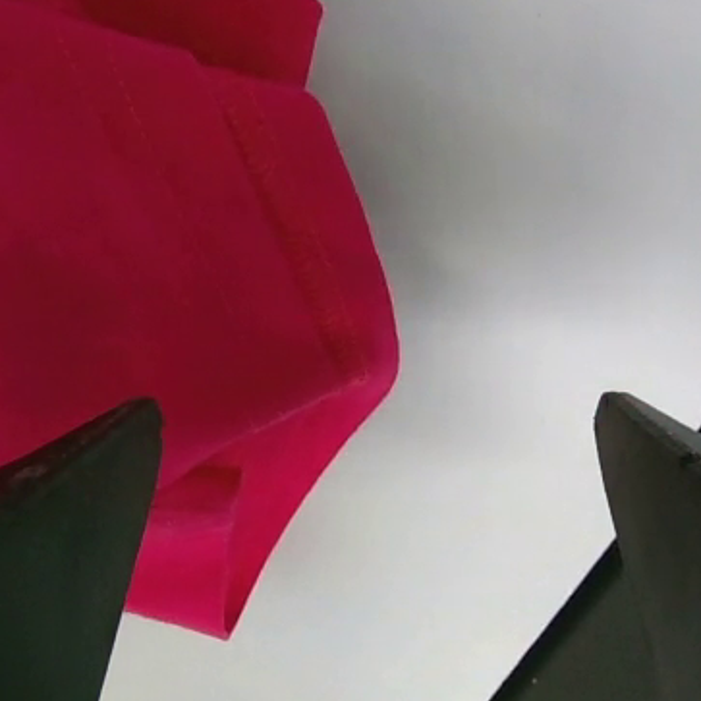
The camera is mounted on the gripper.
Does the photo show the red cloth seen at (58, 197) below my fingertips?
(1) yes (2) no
2
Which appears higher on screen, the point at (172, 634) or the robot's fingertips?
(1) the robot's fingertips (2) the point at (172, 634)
1
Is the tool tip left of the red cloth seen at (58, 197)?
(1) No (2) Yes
1
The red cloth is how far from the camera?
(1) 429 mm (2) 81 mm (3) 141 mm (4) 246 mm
3
